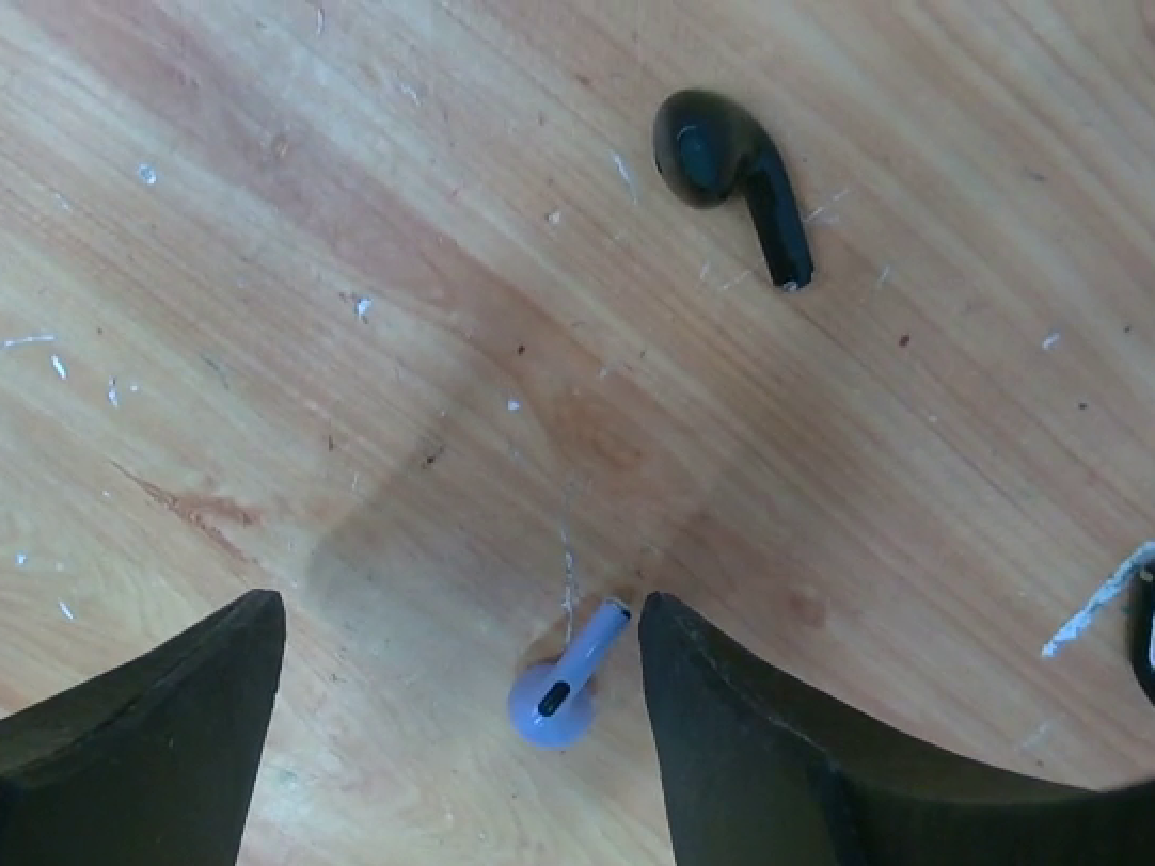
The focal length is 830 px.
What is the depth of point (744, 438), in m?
0.136
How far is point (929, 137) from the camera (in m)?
0.113
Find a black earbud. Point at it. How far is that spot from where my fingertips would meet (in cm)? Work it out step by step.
Where the fingertips would meet: at (459, 616), depth: about 14.9 cm
Black earbud: at (712, 154), depth: about 10.6 cm
Forward = object depth - fingertip depth = 10.6 - 14.9 = -4.3 cm
Right of the fingertips: about 3.4 cm
Down from the fingertips: about -6.5 cm
Distance = sqrt(forward^2 + right^2 + down^2) = sqrt((-4.3)^2 + 3.4^2 + (-6.5)^2) = 8.5 cm
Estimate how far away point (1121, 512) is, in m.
0.132
